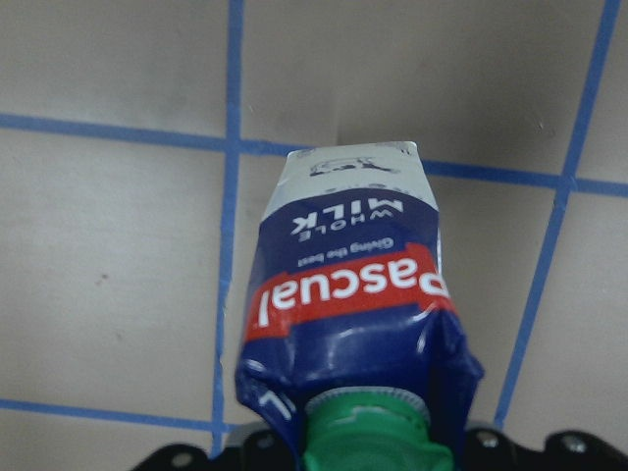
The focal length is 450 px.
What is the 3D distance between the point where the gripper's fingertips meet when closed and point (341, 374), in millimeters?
55

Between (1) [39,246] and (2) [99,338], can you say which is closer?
(1) [39,246]

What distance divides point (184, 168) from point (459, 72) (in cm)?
19.9

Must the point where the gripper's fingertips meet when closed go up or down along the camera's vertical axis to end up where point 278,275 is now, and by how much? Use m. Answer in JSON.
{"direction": "up", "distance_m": 0.047}

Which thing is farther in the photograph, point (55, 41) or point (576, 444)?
point (55, 41)

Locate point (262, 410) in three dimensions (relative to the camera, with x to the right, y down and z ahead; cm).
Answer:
(-1.5, 4.5, 11.5)

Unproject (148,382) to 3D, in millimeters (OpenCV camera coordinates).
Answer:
(-142, 125, 377)

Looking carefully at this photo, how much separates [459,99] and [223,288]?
220mm

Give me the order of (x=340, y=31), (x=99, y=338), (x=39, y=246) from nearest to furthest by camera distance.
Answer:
(x=340, y=31) < (x=39, y=246) < (x=99, y=338)

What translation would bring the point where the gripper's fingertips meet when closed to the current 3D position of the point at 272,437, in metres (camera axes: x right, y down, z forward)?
(-0.023, -0.008, -0.044)

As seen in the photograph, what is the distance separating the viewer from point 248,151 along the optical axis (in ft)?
1.044

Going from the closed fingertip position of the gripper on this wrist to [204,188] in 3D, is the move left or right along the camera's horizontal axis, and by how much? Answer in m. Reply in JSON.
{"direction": "left", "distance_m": 0.094}

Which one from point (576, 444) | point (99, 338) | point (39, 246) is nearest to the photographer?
point (576, 444)

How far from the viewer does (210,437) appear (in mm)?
394

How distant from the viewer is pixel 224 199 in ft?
1.080

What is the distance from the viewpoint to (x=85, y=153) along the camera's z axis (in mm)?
320

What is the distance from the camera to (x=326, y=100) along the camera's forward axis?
307 millimetres

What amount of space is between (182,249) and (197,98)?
11.1 centimetres

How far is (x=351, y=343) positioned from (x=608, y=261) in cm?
30.9

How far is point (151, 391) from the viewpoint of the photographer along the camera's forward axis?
380 millimetres

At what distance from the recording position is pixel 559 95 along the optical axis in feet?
0.998

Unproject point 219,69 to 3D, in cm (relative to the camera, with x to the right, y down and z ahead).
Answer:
(-6.7, -10.9, 30.2)

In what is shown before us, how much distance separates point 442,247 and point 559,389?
16.4 centimetres

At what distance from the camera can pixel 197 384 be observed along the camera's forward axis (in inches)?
14.86

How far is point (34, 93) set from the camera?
0.308 m

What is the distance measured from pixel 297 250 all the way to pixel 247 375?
4.2cm

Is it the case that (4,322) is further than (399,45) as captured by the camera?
Yes
